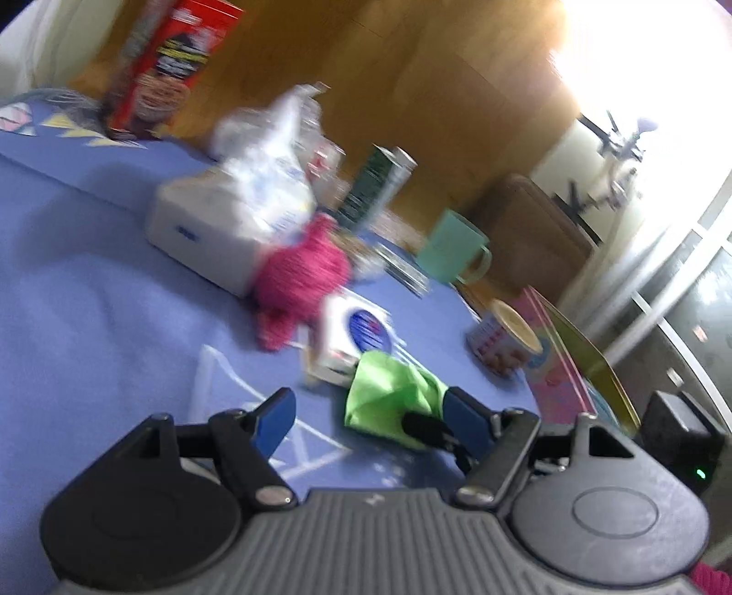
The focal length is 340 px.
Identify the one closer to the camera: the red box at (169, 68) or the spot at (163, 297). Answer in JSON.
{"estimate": "spot at (163, 297)"}
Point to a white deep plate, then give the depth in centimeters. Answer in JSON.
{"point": null, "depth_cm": null}
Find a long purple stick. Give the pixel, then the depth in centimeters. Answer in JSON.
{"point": null, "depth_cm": null}
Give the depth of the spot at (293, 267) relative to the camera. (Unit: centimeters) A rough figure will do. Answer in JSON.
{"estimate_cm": 20}
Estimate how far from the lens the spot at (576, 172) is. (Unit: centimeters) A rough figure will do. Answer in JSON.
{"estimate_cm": 56}
